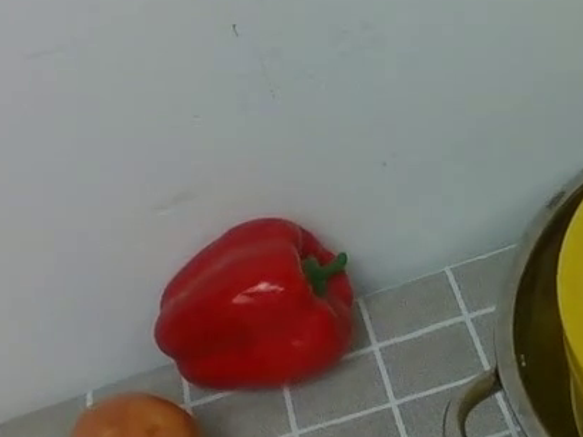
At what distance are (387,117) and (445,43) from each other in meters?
0.04

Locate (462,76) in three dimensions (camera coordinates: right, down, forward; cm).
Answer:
(8.0, -6.7, 59.9)

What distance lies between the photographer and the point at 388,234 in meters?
0.65

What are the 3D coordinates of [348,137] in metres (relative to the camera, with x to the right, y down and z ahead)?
(0.027, -0.038, 0.605)

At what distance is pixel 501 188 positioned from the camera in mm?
644

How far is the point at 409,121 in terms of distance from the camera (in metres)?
0.61

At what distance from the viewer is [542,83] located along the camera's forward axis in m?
0.61

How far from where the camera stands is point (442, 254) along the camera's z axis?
25.99 inches

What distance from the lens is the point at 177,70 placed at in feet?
1.85

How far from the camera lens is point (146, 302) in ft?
2.09

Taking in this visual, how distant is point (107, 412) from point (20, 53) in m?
0.15

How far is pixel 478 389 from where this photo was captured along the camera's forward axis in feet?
1.70

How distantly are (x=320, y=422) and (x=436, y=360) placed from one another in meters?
0.06

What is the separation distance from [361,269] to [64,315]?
14.6 centimetres

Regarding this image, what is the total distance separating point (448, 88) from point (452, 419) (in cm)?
16.7

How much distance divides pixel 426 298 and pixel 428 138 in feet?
0.27

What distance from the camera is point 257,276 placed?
582 mm

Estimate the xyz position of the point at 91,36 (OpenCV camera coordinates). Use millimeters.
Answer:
(-82, -76, 548)
